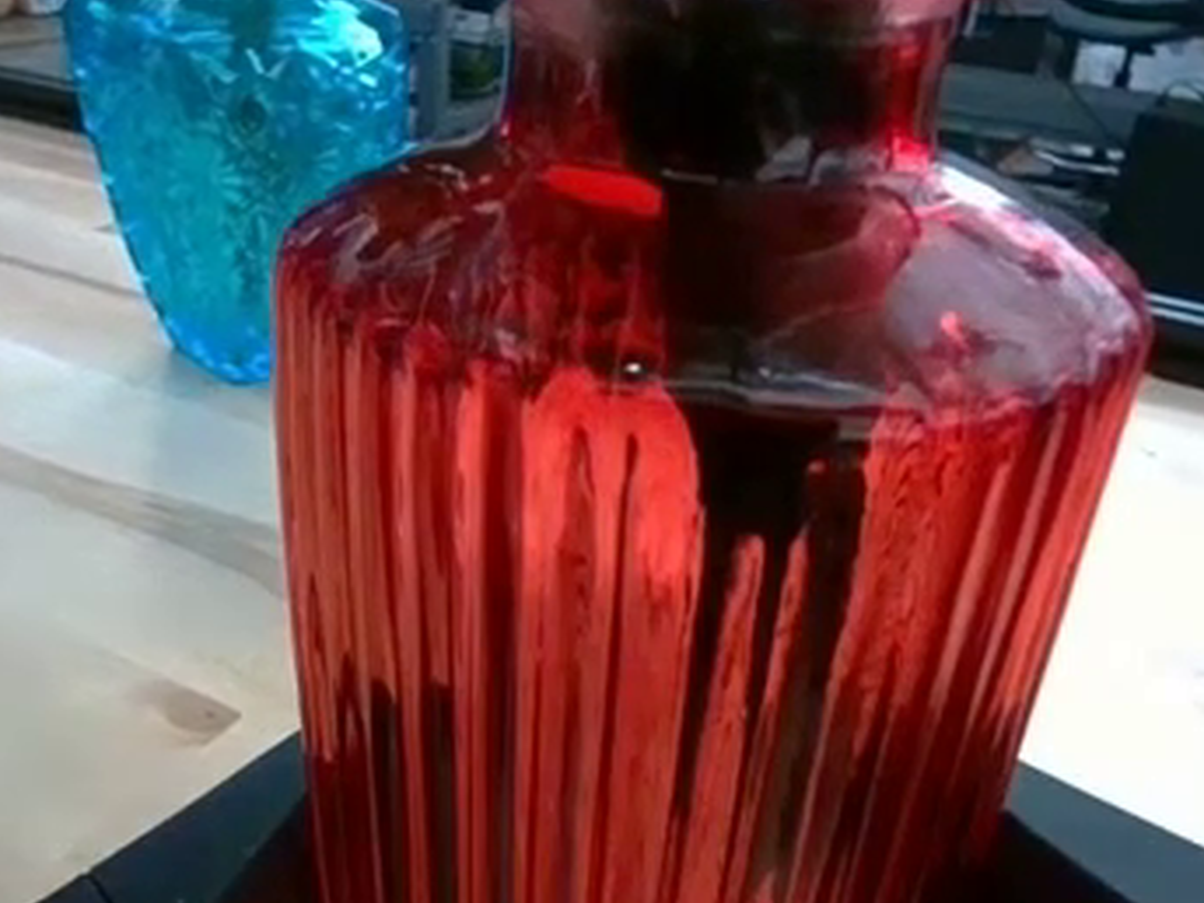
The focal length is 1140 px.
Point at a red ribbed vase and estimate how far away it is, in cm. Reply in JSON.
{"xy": [708, 677], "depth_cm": 6.2}
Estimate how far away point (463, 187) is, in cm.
6.7
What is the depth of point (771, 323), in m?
0.059
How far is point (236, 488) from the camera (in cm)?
26.9
